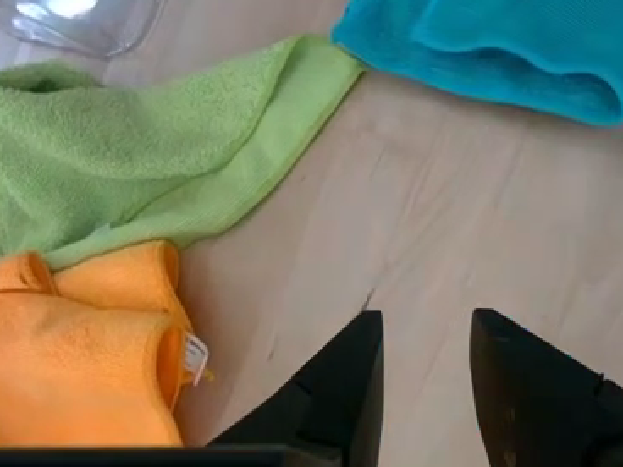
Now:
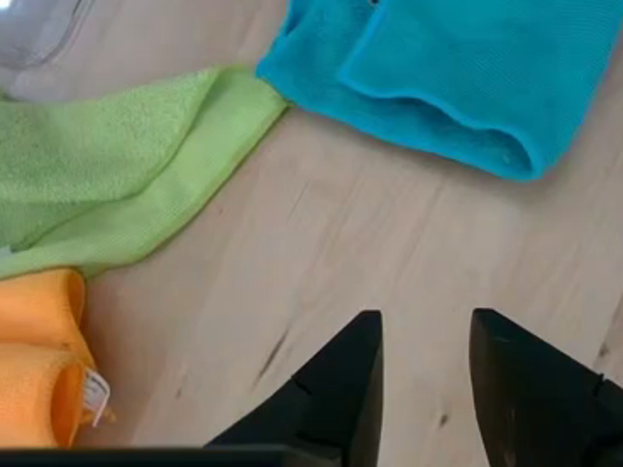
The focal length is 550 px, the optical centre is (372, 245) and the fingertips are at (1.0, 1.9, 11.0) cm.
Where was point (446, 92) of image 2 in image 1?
[525, 39]
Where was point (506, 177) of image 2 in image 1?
[593, 123]
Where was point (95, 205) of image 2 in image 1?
[185, 180]
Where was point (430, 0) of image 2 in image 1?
out of view
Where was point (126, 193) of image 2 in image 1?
[212, 167]
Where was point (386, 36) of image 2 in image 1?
out of view
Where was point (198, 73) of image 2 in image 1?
[275, 46]
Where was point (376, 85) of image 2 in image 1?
[452, 40]
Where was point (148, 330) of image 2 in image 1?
[239, 295]
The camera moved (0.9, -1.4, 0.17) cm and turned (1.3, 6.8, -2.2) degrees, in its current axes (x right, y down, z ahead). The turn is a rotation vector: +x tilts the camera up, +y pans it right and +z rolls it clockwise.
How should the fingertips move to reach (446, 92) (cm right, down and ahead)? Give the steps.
Same point in image 1: (525, 39)
Lens distortion: small
Corrected for the turn = (525, 39) rotated by (-1.3, -6.8, 2.2) degrees = (463, 63)
Parallax in y = 63 - 92 = -29 px
Pixels from centre = 63 - 245 = -182 px
Depth = (focal length × move down - pixels from centre × move ahead) / parallax = (550 × (-1.4) - (-182) × 0.17) / (-29) = (-770 - (-30.94)) / (-29) = -739.06 / (-29) = 25.5 cm
Right of the camera = (x - centre x) × depth / focal length = (446 - 372) × 25.5 / 550 = 3.4 cm
Down from the camera = (y - centre y) × depth / focal length = (92 - 245) × 25.5 / 550 = -7.1 cm
From the fingertips = (right, down, depth) - fingertips = (3.4, -7.1, 25.5) - (1.0, 1.9, 11.0) = (2.4, -9.0, 14.5) cm
Between the fingers? no
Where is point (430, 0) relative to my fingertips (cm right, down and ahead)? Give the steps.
Same point in image 1: out of view, so can't triangulate
Depth by eye ≈ 27.6 cm
Right of the camera = (x - centre x) × depth / focal length = (430 - 372) × 27.6 / 550 = 2.9 cm
Down from the camera = (y - centre y) × depth / focal length = (0 - 245) × 27.6 / 550 = -12.3 cm
From the fingertips = (right, down, depth) - fingertips = (2.9, -12.3, 27.6) - (1.0, 1.9, 11.0) = (1.9, -14.2, 16.6) cm
Between the fingers? no
